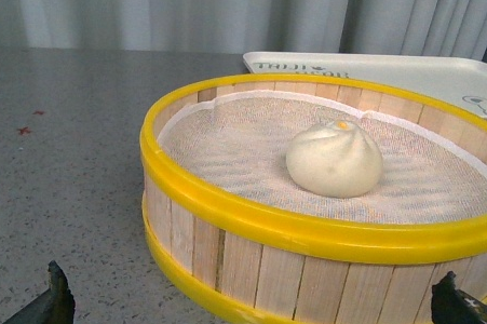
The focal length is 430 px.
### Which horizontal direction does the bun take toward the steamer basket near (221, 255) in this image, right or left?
left

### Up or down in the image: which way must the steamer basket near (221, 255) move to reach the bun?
up

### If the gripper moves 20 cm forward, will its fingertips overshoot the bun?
Yes

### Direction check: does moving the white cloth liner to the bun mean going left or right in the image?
right

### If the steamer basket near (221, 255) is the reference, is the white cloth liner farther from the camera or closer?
farther

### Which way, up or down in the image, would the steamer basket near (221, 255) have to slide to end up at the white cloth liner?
up

